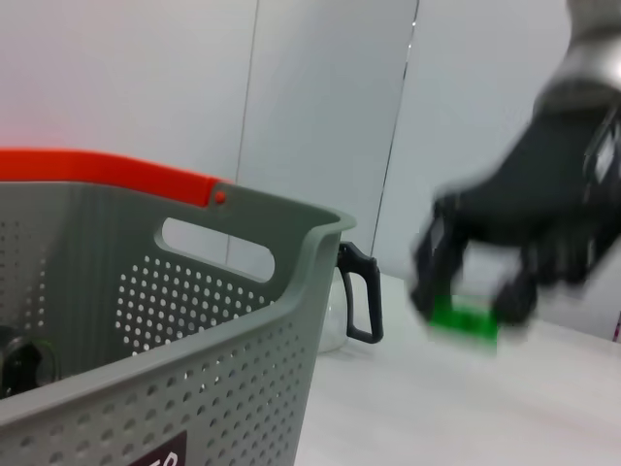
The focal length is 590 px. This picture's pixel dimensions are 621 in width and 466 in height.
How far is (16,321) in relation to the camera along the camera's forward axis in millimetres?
443

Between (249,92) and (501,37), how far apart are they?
0.44 meters

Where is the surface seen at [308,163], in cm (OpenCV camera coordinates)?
(0.5, -9.9, 79.3)

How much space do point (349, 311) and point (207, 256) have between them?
6.75 inches

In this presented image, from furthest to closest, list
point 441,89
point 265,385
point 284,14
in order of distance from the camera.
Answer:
point 441,89 → point 284,14 → point 265,385

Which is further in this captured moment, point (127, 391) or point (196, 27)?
point (196, 27)

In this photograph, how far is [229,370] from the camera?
269mm

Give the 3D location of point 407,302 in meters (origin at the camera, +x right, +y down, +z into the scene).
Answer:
(0.149, 0.095, 0.858)

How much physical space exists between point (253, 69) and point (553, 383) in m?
0.48

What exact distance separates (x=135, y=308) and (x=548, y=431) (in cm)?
38.4

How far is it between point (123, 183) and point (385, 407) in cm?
30.0

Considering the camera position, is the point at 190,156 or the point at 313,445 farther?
the point at 190,156

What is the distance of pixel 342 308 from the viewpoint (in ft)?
2.07

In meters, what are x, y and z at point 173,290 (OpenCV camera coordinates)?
(-0.100, 0.041, 0.453)

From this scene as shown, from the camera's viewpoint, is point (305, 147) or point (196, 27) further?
point (305, 147)

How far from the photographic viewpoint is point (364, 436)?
0.48 m

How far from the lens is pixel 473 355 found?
2.287 feet

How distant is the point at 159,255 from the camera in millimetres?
458

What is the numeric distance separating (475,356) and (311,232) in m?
0.46

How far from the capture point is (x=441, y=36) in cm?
92.3

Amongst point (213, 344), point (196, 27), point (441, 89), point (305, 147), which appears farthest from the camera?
point (441, 89)

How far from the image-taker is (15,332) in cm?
41.7

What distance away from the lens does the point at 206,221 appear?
0.44 m
